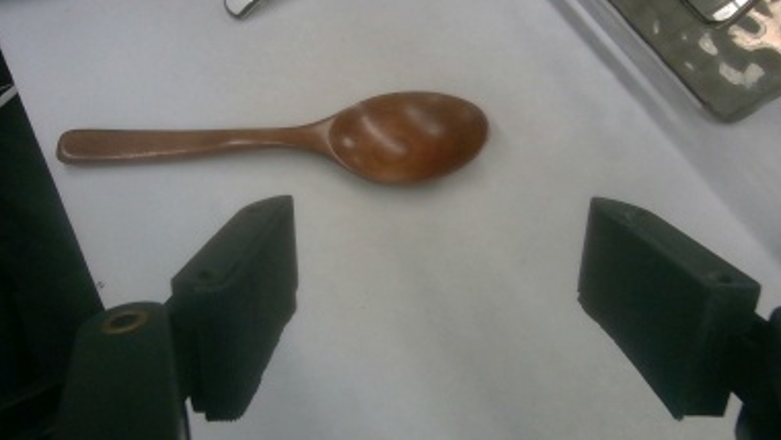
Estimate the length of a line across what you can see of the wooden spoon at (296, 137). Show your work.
Physical size ≈ 18.0 cm
Endpoints: (62, 137), (486, 137)
Size in pixels = 486 − 62 = 424 px
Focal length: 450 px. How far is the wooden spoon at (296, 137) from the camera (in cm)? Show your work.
Depth = focal length × physical size / size in pixels = 450 × 18.0 / 424 = 19.1 cm
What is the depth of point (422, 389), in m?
0.17
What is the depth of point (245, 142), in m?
0.19
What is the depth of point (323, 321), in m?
0.18
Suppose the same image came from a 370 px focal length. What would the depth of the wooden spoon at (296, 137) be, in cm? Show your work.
Depth = focal length × physical size / size in pixels = 370 × 18.0 / 424 = 15.7 cm
